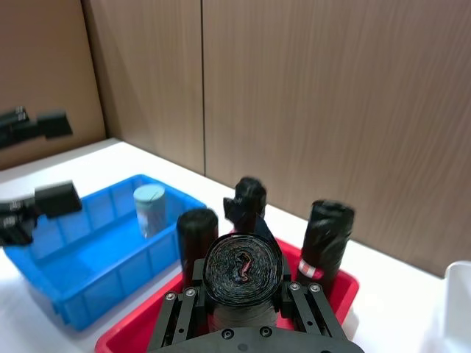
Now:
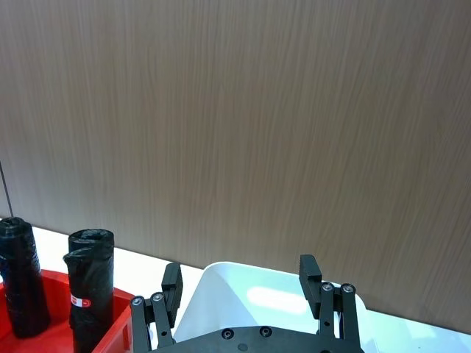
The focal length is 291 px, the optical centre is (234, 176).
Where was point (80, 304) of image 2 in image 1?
[311, 275]
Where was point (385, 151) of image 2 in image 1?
out of view
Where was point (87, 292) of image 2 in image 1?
[322, 264]
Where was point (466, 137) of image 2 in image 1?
out of view
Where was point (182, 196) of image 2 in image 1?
[394, 178]
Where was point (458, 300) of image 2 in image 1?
out of view
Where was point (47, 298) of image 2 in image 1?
hidden
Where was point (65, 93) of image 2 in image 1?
[281, 58]
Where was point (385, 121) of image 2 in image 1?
out of view
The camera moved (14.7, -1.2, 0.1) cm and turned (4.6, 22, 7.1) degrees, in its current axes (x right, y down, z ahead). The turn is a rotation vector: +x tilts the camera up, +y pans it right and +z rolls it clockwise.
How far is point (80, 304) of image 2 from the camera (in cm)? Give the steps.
Match in image 1: (311, 275)
Lens distortion: small
Without the rotation = (311, 275) rotated by (-4.6, -22, -7.1) degrees = (211, 295)
Disparity in x = 211 - 80 = 131 px
Pixels from centre = 211 - 234 = -23 px
Depth = (focal length × move right - pixels from centre × move ahead) / disparity = (291 × 14.7 - (-23) × 0.1) / 131 = (4277.7 - (-2.3)) / 131 = 4280 / 131 = 32.7 cm
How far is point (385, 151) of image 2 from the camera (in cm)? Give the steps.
Match in image 1: out of view, so can't triangulate
Estimated depth ≈ 36.8 cm
